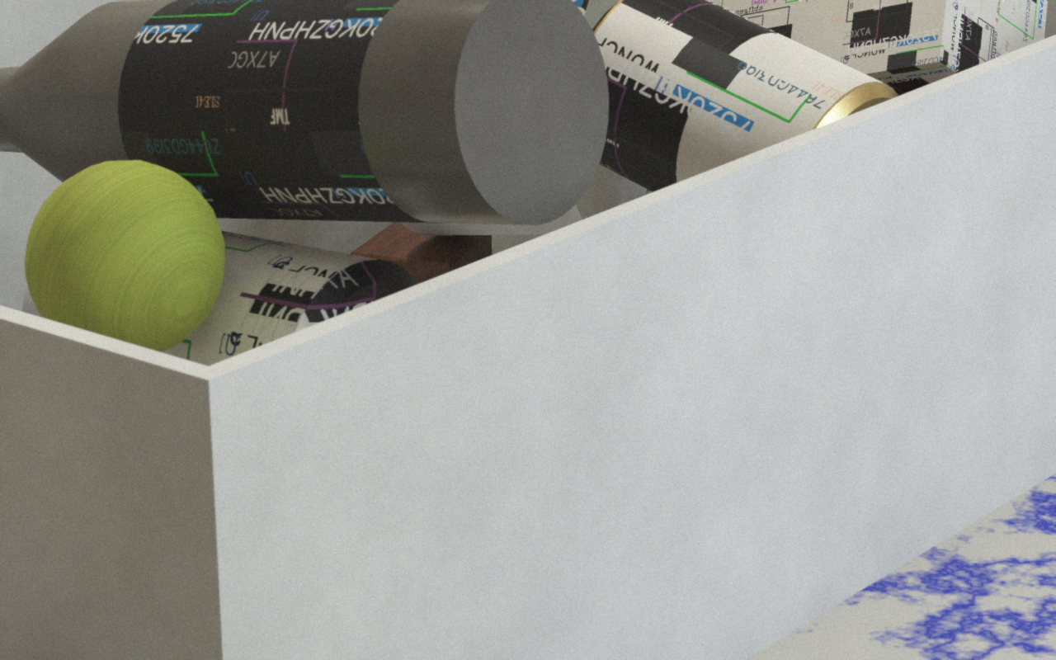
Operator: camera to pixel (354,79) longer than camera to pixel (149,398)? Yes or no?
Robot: yes
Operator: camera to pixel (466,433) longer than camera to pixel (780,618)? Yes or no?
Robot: no
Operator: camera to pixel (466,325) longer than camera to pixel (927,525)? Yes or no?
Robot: no
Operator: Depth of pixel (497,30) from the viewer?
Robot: 94.0 centimetres
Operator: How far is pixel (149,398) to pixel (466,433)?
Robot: 10.9 centimetres
